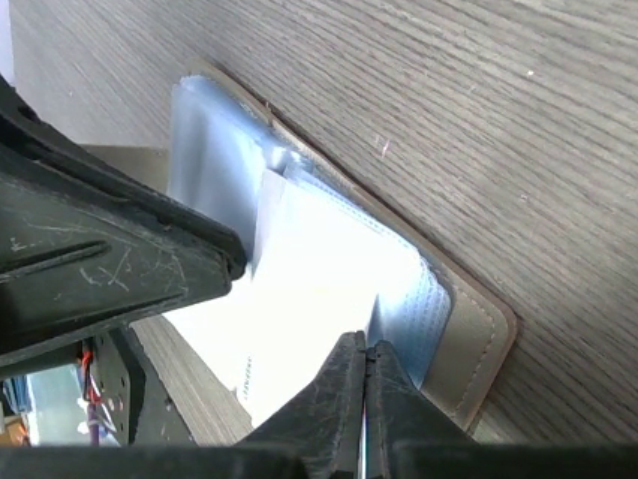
What is the depth value of the point at (104, 174)? (in meters) Number only. 0.184
Please tell me the depth of the point at (628, 86) as seen from the camera. (in meters) Number only. 0.093
Give an estimate of the distance between the point at (539, 150) and the point at (138, 294). (in meters) Number only. 0.121
Find the difference in distance from the camera, the point at (53, 225) versus the point at (488, 352). (in meters) Number only. 0.047
If I'm looking through this camera, how far away is the point at (539, 150)? (in meters) Number only. 0.108
Depth of the point at (138, 294) from the viewer? (in meters) Number only. 0.177
So how far away from us is the point at (235, 436) in this picture? (in meters) Number only. 0.250
How far off is the point at (235, 436) from the point at (488, 352)? (in meters) Number only. 0.159
